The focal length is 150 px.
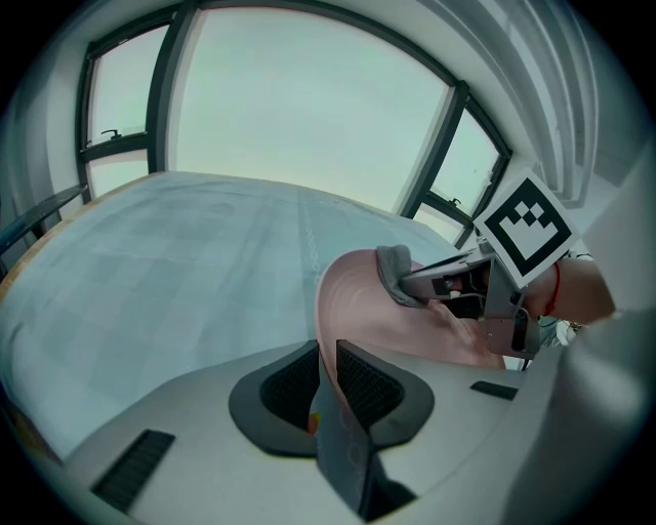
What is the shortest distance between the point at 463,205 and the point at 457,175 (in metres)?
0.310

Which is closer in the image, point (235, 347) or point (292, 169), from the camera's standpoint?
point (235, 347)

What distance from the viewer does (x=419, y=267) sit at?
0.759 ft

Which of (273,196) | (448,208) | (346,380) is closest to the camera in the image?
(346,380)

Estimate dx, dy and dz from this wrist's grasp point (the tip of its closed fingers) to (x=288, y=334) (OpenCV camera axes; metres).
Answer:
(-0.040, 0.008, 0.012)

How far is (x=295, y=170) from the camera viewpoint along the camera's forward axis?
0.806 m

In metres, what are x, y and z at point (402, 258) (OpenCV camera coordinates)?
(0.108, -0.005, 0.208)

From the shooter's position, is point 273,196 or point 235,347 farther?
point 273,196

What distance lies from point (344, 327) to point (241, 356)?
0.092 m

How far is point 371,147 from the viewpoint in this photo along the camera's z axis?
0.768m

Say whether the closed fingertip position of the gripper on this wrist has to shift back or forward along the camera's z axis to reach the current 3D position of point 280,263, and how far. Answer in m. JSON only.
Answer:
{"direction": "forward", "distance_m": 0.081}

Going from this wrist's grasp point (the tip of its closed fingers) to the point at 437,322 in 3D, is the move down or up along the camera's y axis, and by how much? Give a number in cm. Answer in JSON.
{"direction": "down", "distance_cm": 2.3}

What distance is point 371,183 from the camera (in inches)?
35.75

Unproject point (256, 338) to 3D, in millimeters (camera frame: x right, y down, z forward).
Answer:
(-56, 61, 110)

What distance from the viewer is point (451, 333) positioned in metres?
0.157

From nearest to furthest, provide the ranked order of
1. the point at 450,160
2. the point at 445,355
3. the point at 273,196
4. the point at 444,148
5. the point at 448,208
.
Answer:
the point at 445,355
the point at 273,196
the point at 444,148
the point at 450,160
the point at 448,208

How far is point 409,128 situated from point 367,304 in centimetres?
112.4

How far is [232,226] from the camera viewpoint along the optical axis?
0.225 meters

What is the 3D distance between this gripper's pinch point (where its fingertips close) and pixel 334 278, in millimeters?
62

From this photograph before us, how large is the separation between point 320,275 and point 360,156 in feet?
2.971

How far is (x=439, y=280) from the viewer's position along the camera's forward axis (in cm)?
14.0

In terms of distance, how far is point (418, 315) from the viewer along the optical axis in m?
0.169

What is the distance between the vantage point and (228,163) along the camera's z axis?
0.706 m

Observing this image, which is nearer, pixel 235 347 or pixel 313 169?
pixel 235 347

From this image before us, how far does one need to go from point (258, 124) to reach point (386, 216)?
81.2cm

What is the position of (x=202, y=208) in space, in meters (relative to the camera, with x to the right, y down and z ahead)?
(-0.241, -0.105, 0.244)

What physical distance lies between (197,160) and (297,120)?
2.043ft
